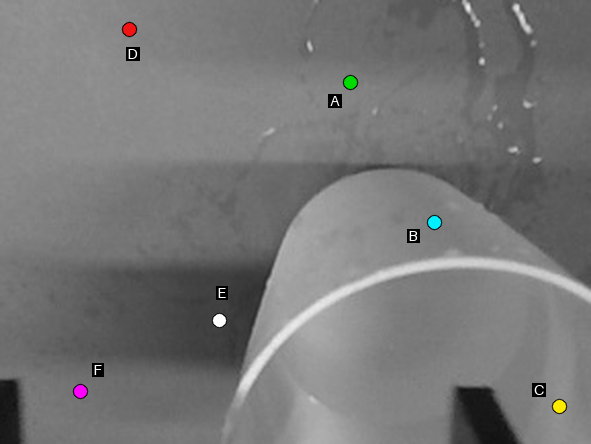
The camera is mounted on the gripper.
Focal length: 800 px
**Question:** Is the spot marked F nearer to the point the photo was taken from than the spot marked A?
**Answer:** No

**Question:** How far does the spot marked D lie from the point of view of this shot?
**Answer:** 19.4 centimeters

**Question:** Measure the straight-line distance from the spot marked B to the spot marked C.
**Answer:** 5.5 centimeters

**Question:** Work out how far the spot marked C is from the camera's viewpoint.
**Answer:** 18.0 centimeters

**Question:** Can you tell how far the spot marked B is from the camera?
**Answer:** 15.8 centimeters

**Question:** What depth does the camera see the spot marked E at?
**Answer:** 22.4 centimeters

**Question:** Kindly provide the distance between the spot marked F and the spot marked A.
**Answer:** 11.6 centimeters

